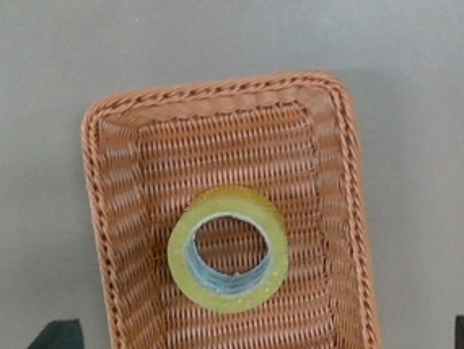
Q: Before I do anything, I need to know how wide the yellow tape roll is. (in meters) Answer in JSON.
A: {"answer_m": 0.109}
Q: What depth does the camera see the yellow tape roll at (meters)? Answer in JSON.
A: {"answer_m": 0.584}
